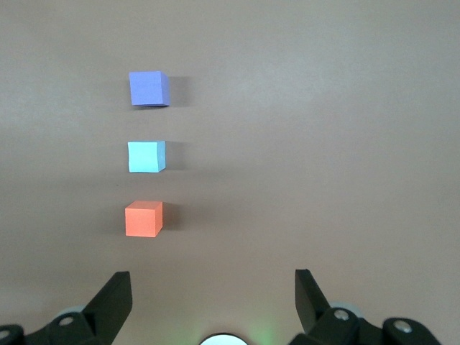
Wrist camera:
Prompt: Give me the in-plane correction for aiming the gripper at the blue block at (149,85).
(A) 14 centimeters right; 18 centimeters down
(B) 14 centimeters right; 18 centimeters up
(C) 14 centimeters left; 18 centimeters down
(D) 14 centimeters left; 18 centimeters up
Response: D

Prompt: lateral delta fingertips to the orange block at (142,215)
(A) 17 centimeters left
(B) 17 centimeters right
Response: A

Prompt: How much approach distance remains between the fingertips and the blue block at (149,85)?
(A) 38 centimeters
(B) 67 centimeters
Response: A

Prompt: how much further forward from the gripper tips to the orange block at (142,215)
(A) 25 centimeters
(B) 64 centimeters
(C) 102 centimeters
(D) 40 centimeters
Response: D

